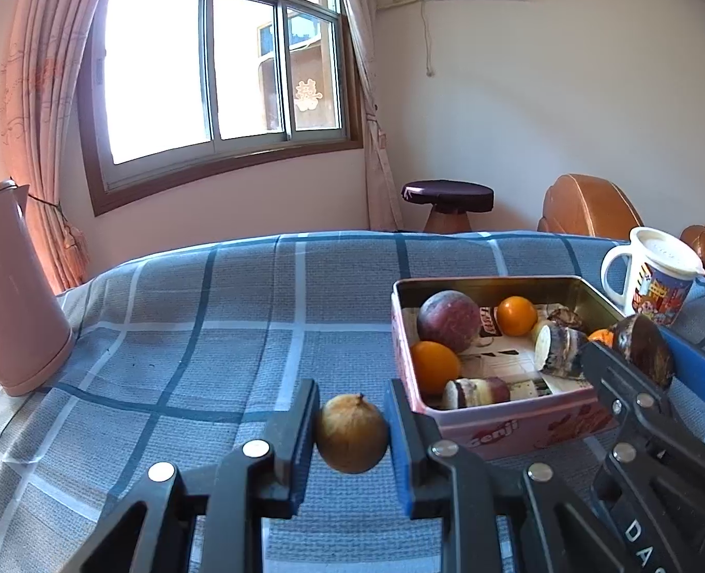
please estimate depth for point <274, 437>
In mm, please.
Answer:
81 mm
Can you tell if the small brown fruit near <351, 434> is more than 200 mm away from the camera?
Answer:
No
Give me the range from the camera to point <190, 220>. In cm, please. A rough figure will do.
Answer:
116 cm
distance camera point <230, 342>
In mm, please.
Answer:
272 mm
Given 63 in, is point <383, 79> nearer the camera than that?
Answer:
No
